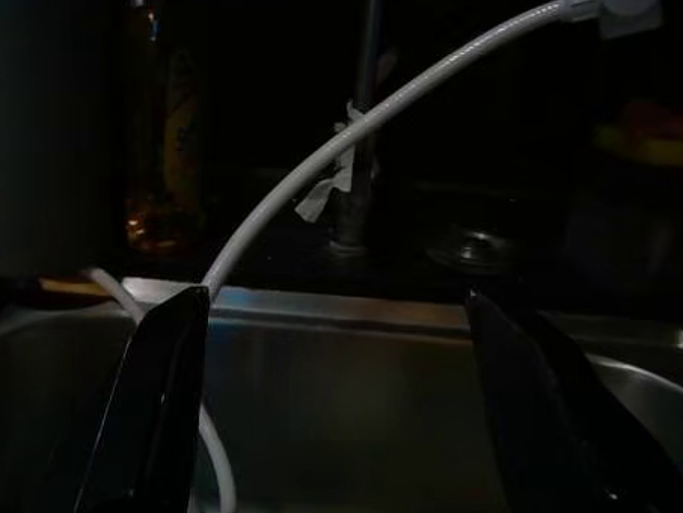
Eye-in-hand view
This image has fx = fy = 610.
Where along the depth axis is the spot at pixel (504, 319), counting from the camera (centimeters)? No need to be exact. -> Roughly 10 cm.
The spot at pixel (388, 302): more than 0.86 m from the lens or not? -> No.
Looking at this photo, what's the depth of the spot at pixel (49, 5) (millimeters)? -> That's 334 mm.
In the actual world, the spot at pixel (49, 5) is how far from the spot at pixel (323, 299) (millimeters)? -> They're about 262 mm apart.
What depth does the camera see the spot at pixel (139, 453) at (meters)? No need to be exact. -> Looks like 0.07 m.
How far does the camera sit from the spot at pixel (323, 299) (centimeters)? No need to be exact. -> It's about 44 cm away.
